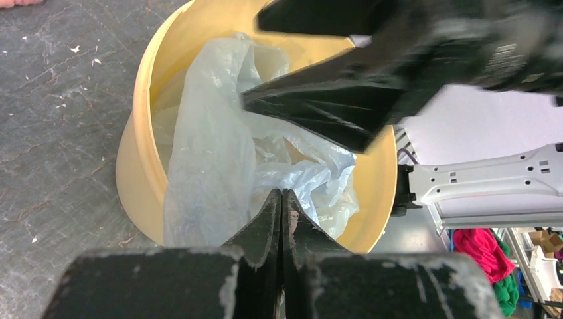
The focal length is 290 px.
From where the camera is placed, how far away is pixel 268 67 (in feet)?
0.901

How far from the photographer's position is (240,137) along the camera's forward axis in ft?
0.590

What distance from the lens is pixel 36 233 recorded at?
0.970 feet

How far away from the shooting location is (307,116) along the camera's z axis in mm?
170

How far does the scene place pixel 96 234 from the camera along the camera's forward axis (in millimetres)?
326

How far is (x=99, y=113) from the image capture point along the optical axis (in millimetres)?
353

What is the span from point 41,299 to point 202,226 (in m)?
0.267

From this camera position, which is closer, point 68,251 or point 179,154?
point 179,154

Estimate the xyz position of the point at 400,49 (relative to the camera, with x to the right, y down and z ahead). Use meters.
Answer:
(0.047, -0.046, 0.118)

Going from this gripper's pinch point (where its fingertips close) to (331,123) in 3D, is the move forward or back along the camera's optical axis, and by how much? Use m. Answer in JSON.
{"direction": "forward", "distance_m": 0.021}

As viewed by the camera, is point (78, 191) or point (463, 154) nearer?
point (78, 191)

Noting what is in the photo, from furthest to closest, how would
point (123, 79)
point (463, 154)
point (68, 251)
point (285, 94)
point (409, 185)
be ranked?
1. point (463, 154)
2. point (409, 185)
3. point (123, 79)
4. point (68, 251)
5. point (285, 94)

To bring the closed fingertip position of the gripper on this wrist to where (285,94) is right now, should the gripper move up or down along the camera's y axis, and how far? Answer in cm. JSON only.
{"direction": "up", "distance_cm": 5.4}

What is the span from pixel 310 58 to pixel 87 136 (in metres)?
0.277

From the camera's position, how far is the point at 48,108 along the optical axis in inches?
12.70

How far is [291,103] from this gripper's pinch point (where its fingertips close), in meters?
0.052

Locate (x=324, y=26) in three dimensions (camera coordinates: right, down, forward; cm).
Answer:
(2.6, -8.9, 19.2)

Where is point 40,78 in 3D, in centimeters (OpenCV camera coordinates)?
(-28.0, -9.3, 32.4)

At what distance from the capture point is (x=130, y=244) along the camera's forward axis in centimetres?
34.4

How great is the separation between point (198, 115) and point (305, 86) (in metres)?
0.073

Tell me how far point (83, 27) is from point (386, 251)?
0.666 meters

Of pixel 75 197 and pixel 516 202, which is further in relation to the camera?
pixel 516 202

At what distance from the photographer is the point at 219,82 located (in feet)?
0.638

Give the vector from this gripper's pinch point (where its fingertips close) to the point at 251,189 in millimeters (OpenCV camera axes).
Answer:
(-18, -2, 15)

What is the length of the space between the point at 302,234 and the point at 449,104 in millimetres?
729

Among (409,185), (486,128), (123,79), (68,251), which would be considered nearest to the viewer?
(68,251)

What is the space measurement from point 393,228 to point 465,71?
1.961 feet
